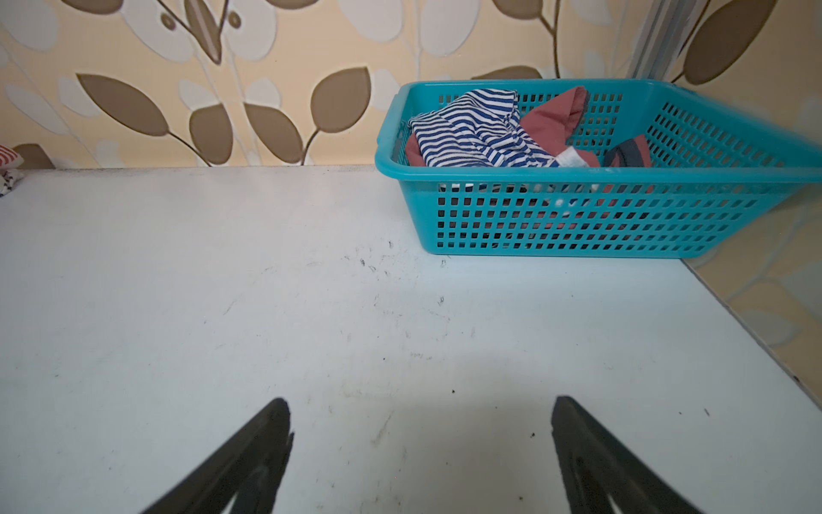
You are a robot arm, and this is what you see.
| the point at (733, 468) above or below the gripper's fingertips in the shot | below |
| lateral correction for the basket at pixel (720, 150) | right |
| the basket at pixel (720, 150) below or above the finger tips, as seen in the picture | above |
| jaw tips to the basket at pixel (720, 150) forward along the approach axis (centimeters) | 23.3 |
